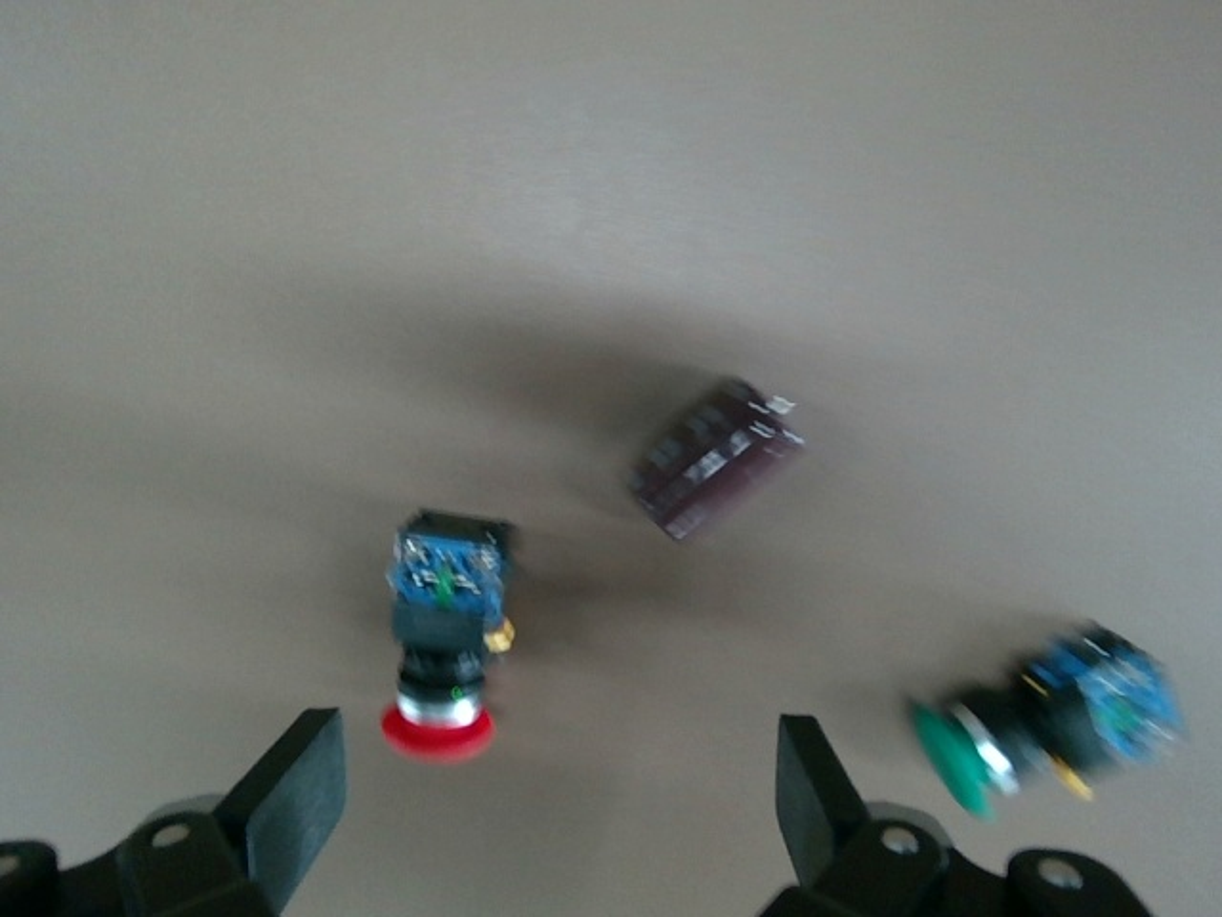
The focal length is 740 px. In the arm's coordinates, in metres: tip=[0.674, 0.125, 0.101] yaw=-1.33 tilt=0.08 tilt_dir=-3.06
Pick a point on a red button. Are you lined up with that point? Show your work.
Red button: at (442, 640)
Where the gripper would land: (586, 571)
Error right in the image ≈ -0.047 m
Error up in the image ≈ -0.014 m
Image right, in the arm's axes = (cos(yaw), sin(yaw)) = (cos(-1.33), sin(-1.33)) = (0.238, -0.971)
Image up, in the arm's axes = (-sin(yaw), cos(yaw)) = (0.971, 0.238)
Move = error right · image right + error up · image up = -0.047 · (0.238, -0.971) + (-0.014) · (0.971, 0.238) = (-0.025, 0.042) m
Goal = tip + move = (0.674, 0.125) + (-0.025, 0.042) = (0.649, 0.167) m
Length of the move = √((-0.025)² + 0.042²) = 0.049 m
Lined up (within 0.02 m)? 0.049 ≥ 0.02, so no
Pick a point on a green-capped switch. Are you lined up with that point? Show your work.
Green-capped switch: at (1041, 717)
Where the gripper would land: (586, 571)
Error right in the image ≈ 0.158 m
Error up in the image ≈ -0.048 m
Image right, in the arm's axes = (cos(yaw), sin(yaw)) = (cos(-1.33), sin(-1.33)) = (0.238, -0.971)
Image up, in the arm's axes = (-sin(yaw), cos(yaw)) = (0.971, 0.238)
Move = error right · image right + error up · image up = 0.158 · (0.238, -0.971) + (-0.048) · (0.971, 0.238) = (-0.009, -0.165) m
Goal = tip + move = (0.674, 0.125) + (-0.009, -0.165) = (0.665, -0.040) m
Length of the move = √((-0.009)² + (-0.165)²) = 0.165 m
Lined up (within 0.02 m)? 0.165 ≥ 0.02, so no
